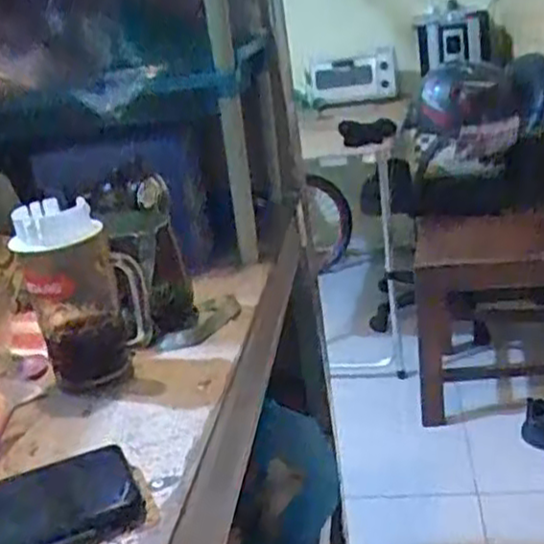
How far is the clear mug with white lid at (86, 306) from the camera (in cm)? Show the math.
Endpoints: (51, 197), (117, 381)
Actual size ≈ 16.1 cm
Apparent size = √((117 - 51)² + (381 - 197)²) = 195 px
Focal length ≈ 750 px
Depth = focal length × actual size / apparent size = 750 × 16.1 / 195 = 61.9 cm
